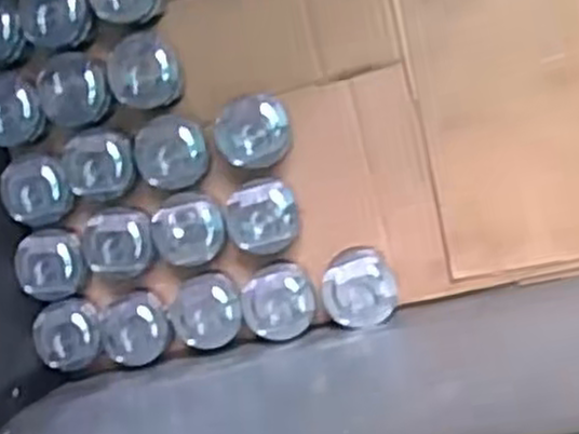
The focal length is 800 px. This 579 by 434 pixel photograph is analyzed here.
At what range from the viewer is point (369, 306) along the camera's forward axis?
2.926ft

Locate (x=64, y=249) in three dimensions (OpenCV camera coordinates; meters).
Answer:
(-0.266, 0.039, 0.941)

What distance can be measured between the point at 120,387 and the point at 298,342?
0.688 feet

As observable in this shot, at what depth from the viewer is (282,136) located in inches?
35.25

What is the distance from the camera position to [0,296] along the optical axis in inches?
37.90

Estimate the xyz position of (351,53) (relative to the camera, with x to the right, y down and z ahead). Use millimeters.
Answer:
(70, -185, 912)

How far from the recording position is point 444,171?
91.0 cm

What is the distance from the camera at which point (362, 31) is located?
906 mm

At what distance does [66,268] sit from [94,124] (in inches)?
6.82

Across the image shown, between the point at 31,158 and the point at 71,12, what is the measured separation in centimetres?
17.4

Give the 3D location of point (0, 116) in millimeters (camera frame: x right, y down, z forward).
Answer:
(-336, -117, 925)

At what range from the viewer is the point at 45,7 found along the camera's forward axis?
90.0cm

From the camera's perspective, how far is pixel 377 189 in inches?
36.40

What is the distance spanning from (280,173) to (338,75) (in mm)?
132

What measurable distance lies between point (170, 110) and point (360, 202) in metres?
0.24

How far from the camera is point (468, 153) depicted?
35.67 inches

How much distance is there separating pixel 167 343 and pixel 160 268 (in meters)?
0.10

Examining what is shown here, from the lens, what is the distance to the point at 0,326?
3.178ft
